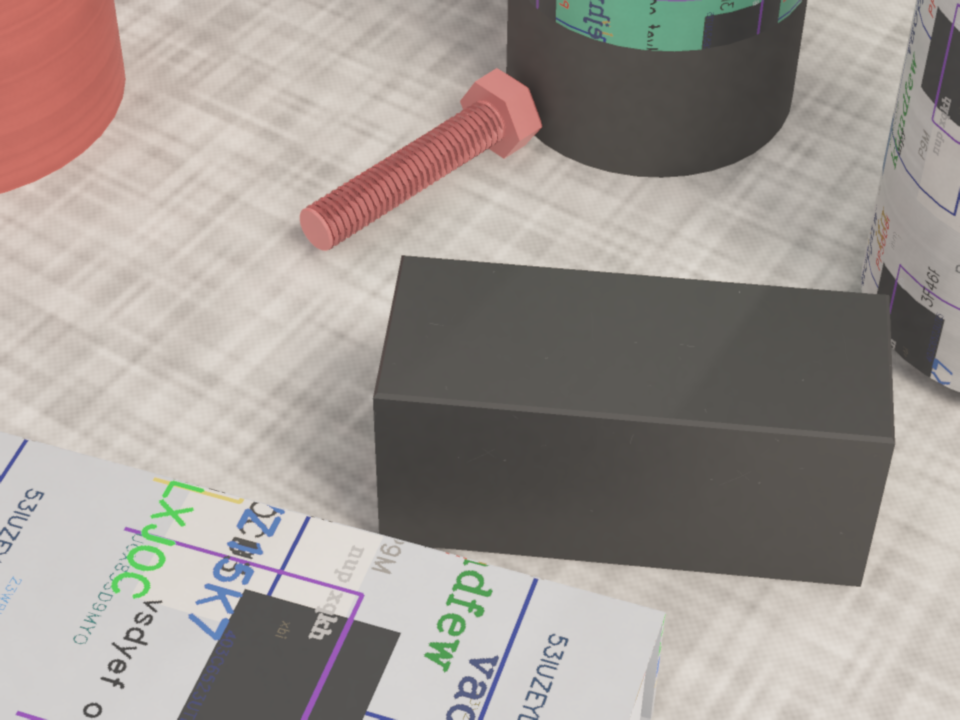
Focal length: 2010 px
### The bolt located at (427, 159) closer than 39 inches to the lens? True or false?
true

### what is distance between the surface at (541, 258) and the box located at (634, 419)
Give it in inches. No need to be exact. Say it as you would aloud.
four inches

### Which object, the surface at (786, 710) or the surface at (541, 258), has more distance to the camera?
the surface at (541, 258)

### Estimate the real-world distance between the bolt located at (427, 159) and the surface at (748, 129). Give it in inches. No need to be exact. Say it as you would aloud.
three inches

